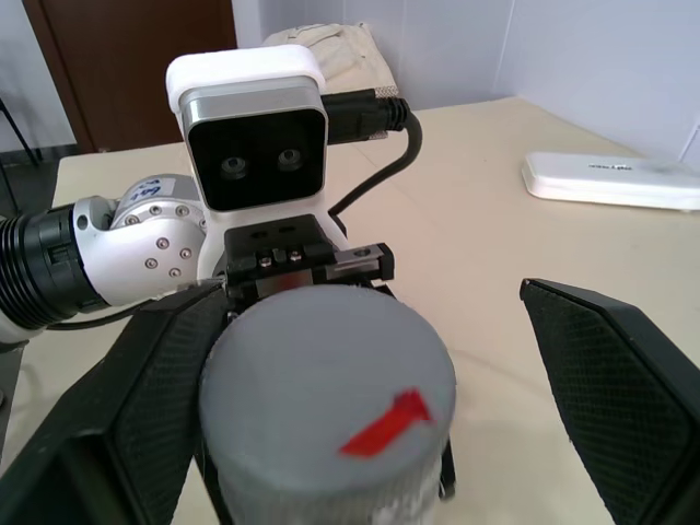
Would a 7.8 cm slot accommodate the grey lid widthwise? Yes
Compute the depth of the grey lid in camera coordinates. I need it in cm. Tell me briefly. 7.9 cm from the camera.
